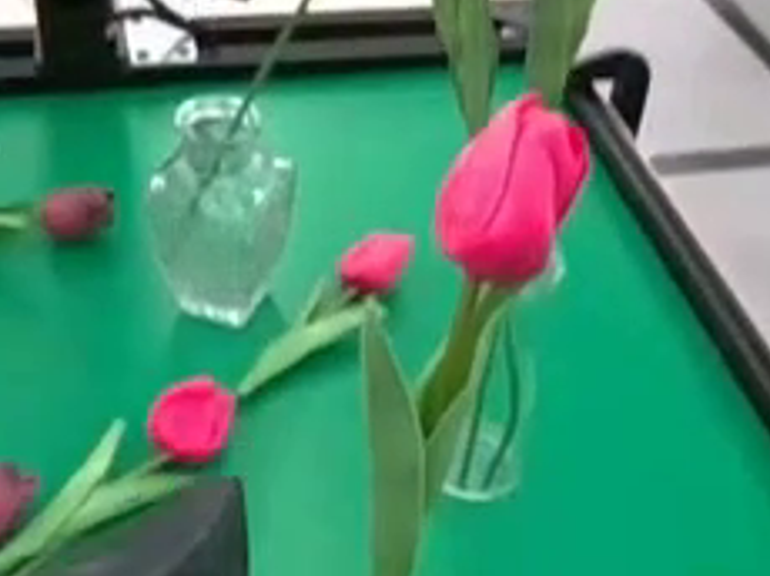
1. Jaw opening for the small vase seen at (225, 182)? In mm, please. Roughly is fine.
80 mm.
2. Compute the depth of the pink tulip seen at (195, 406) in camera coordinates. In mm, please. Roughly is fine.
560 mm.
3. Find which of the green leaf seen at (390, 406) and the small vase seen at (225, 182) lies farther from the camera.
The small vase.
